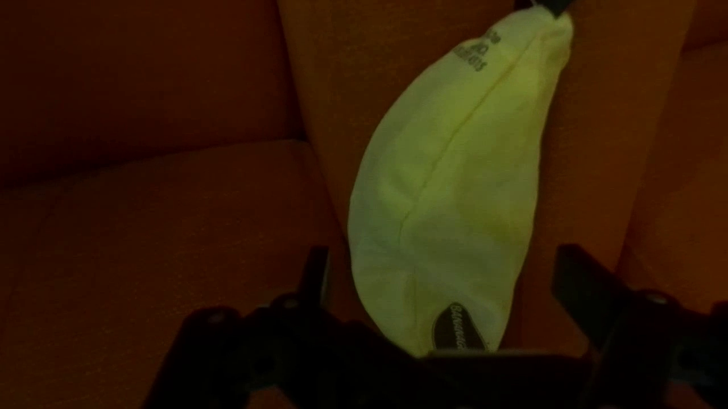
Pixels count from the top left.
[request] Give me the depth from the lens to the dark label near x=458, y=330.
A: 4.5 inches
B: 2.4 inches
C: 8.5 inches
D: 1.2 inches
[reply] C: 8.5 inches
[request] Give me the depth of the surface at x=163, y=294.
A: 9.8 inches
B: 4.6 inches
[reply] A: 9.8 inches
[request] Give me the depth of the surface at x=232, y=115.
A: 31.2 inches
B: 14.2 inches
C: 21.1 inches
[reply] B: 14.2 inches
